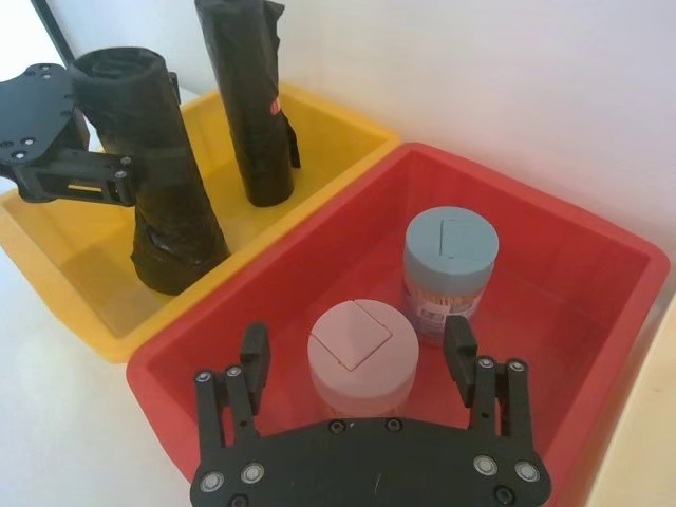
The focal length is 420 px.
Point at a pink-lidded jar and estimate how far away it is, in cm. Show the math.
Location: (361, 354)
Opposite edges: (308, 357), (418, 357)
Apparent size = 418 − 308 = 110 px
Actual size ≈ 4.7 cm
Depth = focal length × actual size / apparent size = 420 × 4.7 / 110 = 17.9 cm
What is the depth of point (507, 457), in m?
0.102
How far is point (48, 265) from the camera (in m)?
0.240
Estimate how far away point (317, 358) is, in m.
0.180
